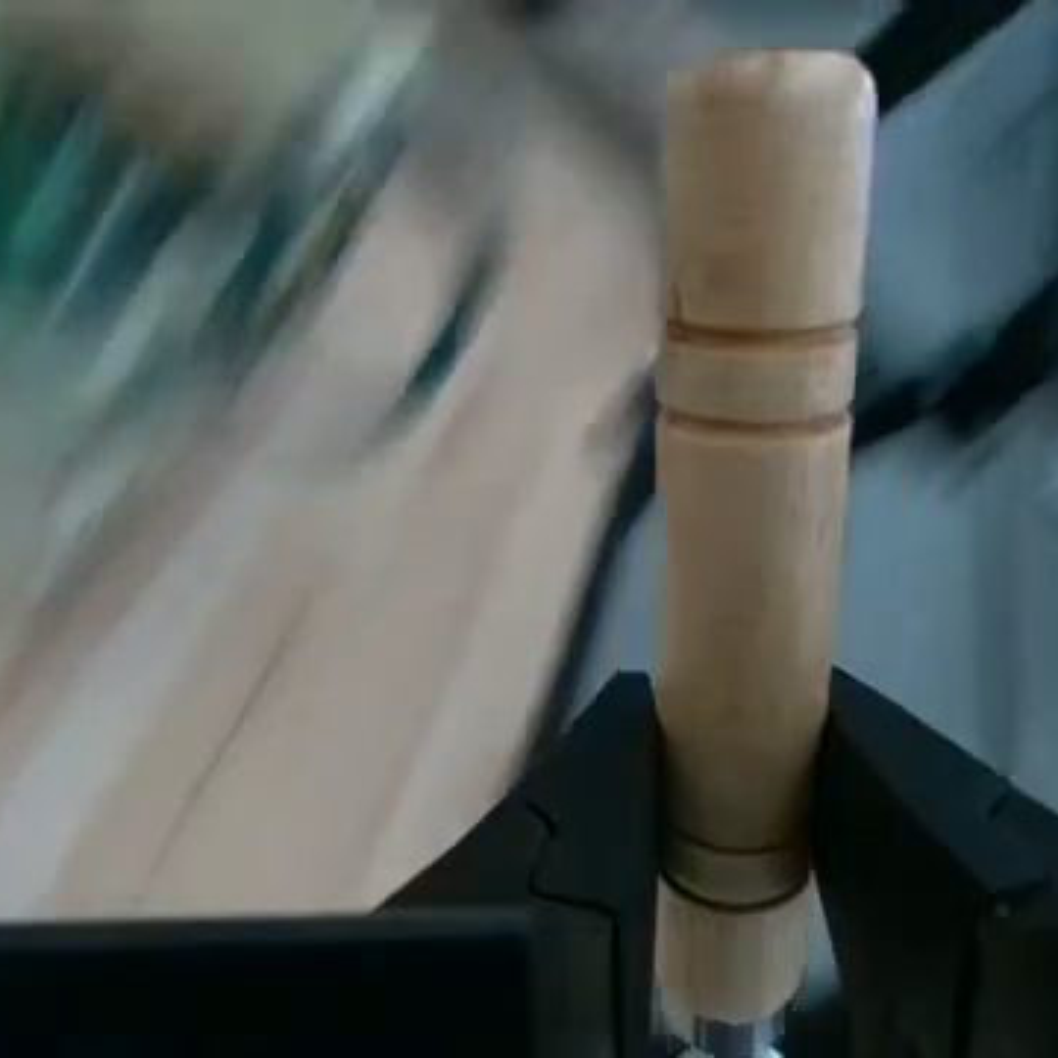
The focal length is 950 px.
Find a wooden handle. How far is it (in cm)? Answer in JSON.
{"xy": [774, 113], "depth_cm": 7.2}
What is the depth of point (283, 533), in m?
0.370
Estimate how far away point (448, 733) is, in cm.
38.5
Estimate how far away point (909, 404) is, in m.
0.762
